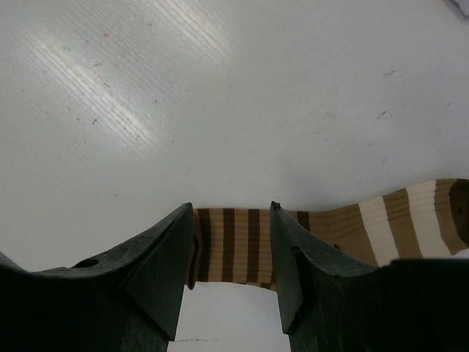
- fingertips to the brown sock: 0.221 meters
